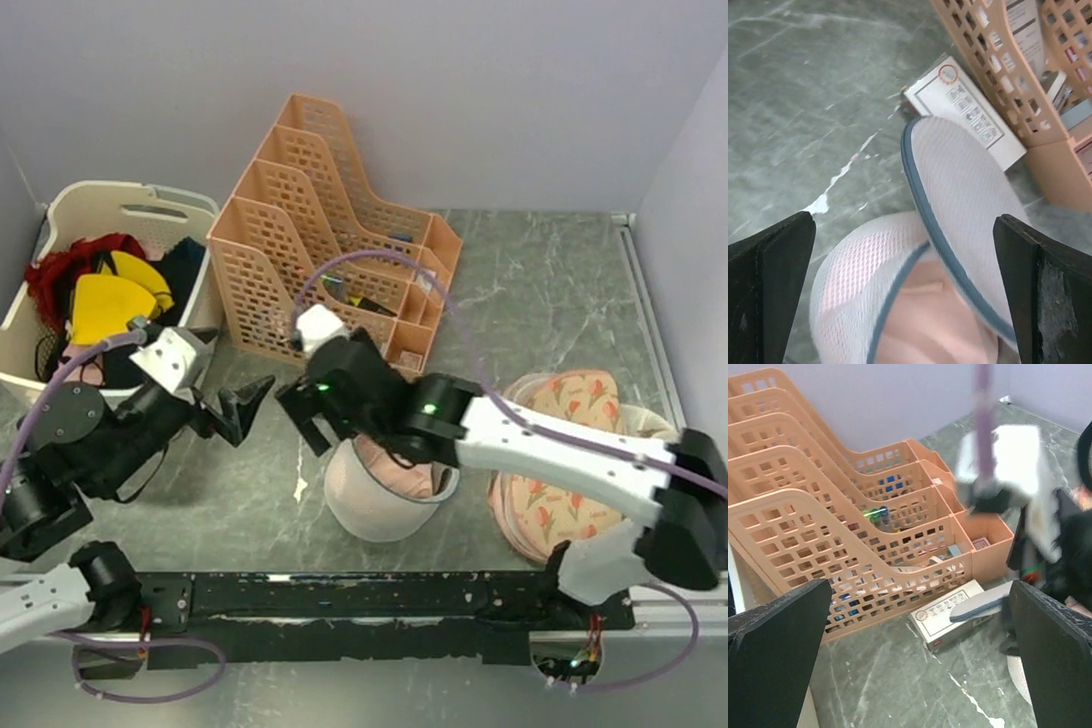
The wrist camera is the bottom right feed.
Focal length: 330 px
What distance is the point at (898, 675) from the camera at (cm)?
44.9
distance camera the point at (810, 704)
I need it in cm.
41.4
Determine whether the point at (855, 512) is located at a distance greater than 80 centimeters from the camera.
No
So how far away from us is the point at (948, 680) in this picture (cm)?
43.4
